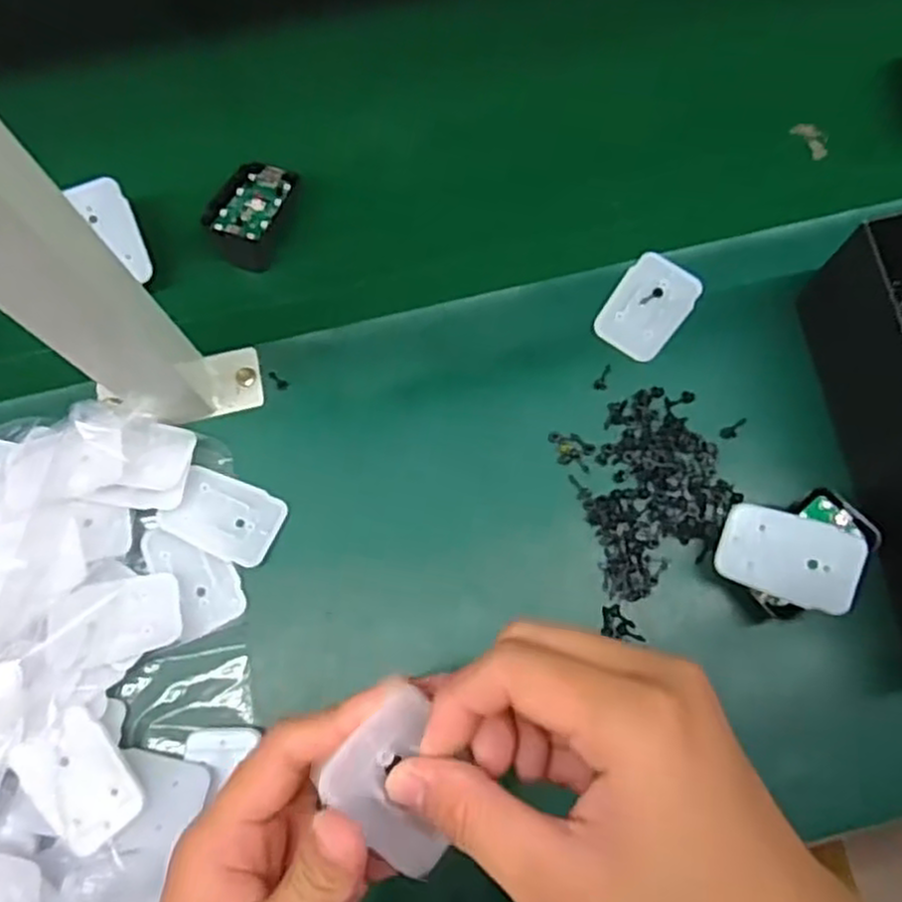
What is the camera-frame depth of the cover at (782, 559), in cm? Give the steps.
Edge pixels: (720, 538), (860, 579)
Actual size across the line of sight: about 7.8 cm
Apparent size = sqrt((860 - 720)^2 + (579 - 538)^2) = 146 px
Focal length: about 750 px
Depth = focal length * actual size / apparent size = 750 * 7.8 / 146 = 40.1 cm
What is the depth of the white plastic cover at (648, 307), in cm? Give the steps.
Edge pixels: (676, 264), (619, 351)
Actual size across the line of sight: about 6.4 cm
Apparent size = sqrt((676 - 619)^2 + (351 - 264)^2) = 104 px
Depth = focal length * actual size / apparent size = 750 * 6.4 / 104 = 46.2 cm
